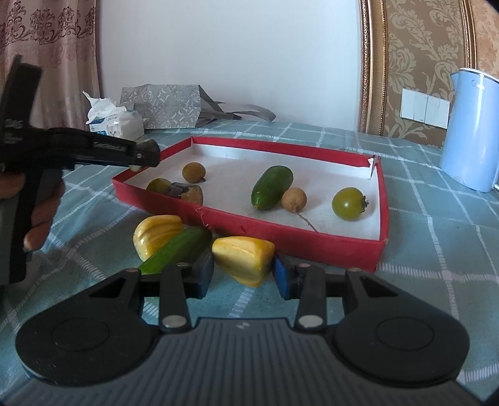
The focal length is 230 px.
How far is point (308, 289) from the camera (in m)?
0.07
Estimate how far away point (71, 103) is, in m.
0.86
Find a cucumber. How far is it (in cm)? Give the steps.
Pixel: (276, 179)
Edge pixels: (259, 179), (282, 195)
Size in the image = √((282 - 259)² + (195 - 179)²) = 28 px
Real size ≈ 3.1 cm
Depth = focal length · real size / size in the image = 230 · 3.1 / 28 = 25.5 cm
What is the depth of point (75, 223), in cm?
24.3
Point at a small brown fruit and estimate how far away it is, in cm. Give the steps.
Pixel: (193, 172)
Edge pixels: (182, 172), (205, 172)
Size in the image = 205 - 182 = 23 px
Real size ≈ 3.2 cm
Depth = focal length · real size / size in the image = 230 · 3.2 / 23 = 32.0 cm
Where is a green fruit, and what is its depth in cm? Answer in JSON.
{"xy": [349, 202], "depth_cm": 21.5}
